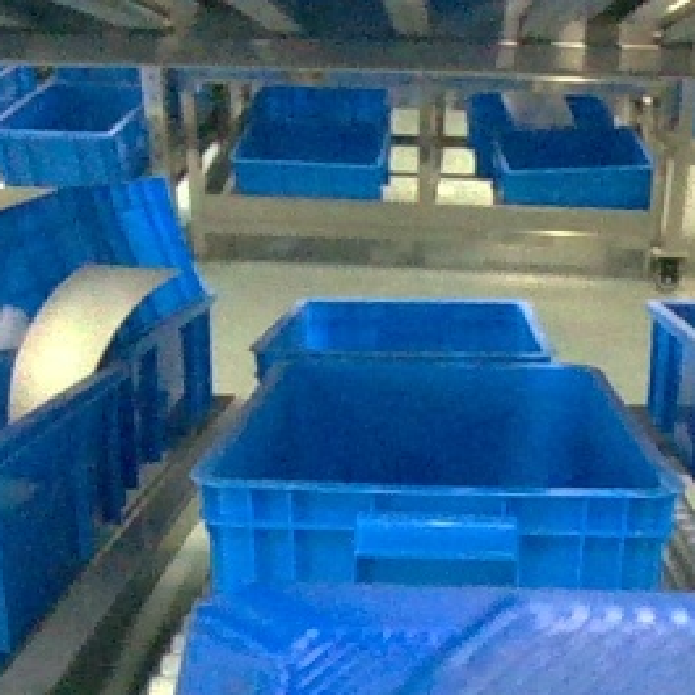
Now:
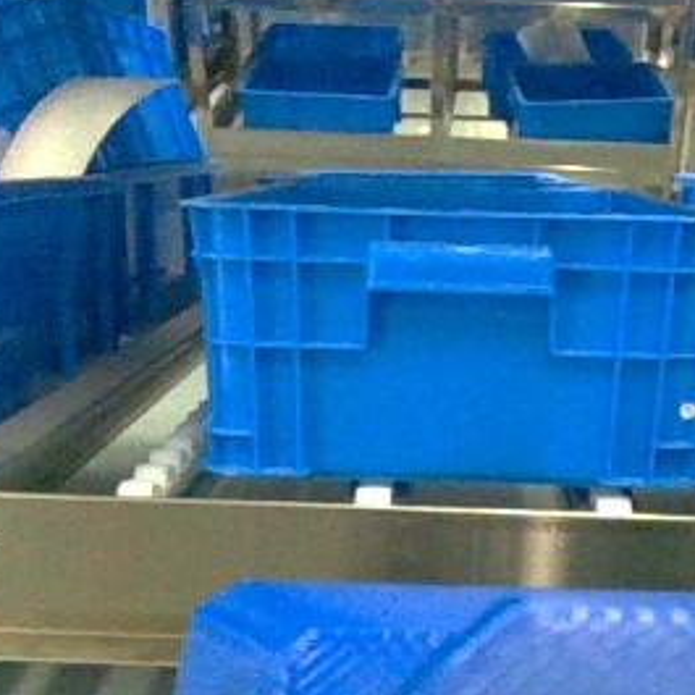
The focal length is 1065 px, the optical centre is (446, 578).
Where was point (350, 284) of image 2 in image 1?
[339, 544]
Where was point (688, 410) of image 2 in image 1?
hidden
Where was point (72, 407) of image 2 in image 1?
[90, 620]
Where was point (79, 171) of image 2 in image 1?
[91, 370]
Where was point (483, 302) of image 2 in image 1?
[458, 560]
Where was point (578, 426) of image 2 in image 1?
hidden
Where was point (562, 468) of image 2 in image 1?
hidden
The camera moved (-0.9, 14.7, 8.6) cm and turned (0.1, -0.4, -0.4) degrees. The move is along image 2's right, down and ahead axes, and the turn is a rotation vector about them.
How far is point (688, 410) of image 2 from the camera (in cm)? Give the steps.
Match in image 1: hidden, so can't triangulate
Depth by eye: about 61.9 cm
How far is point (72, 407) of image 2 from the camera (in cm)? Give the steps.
Match in image 1: (90, 620)
Lens distortion: small
With the camera's turn undone = (90, 620) rotated by (-0.1, 0.4, 0.4) degrees = (98, 619)
Shift in y = 619 - 407 = 212 px
Pixels from centre = 619 - 578 = 41 px
Depth = (focal length * move down - pixels from centre * move ahead) / shift = (1065 * 14.7 - 41 * 8.6) / 212 = (15655.5 - 352.6) / 212 = 15302.9 / 212 = 72.2 cm
